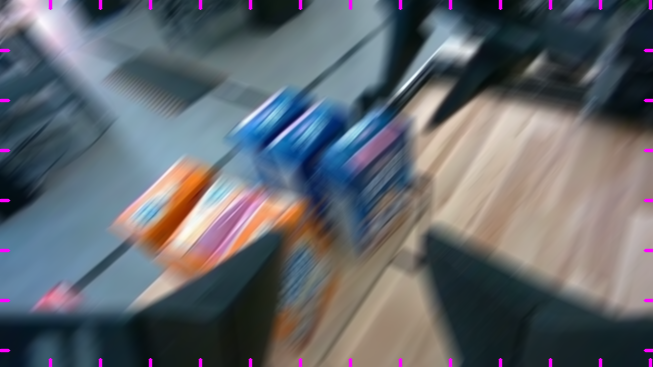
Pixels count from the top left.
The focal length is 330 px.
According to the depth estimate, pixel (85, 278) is 1679 millimetres from the camera.
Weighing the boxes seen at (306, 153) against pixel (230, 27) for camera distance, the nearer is the boxes seen at (306, 153).
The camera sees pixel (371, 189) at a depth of 264 millimetres.
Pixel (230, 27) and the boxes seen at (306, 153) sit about 3995 millimetres from each other.
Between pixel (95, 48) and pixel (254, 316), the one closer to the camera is pixel (254, 316).
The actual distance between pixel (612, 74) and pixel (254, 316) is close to 815 millimetres.
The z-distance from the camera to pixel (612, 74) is 619 millimetres.
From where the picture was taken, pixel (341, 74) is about 2572 millimetres away.
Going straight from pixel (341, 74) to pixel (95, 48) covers 3365 millimetres.
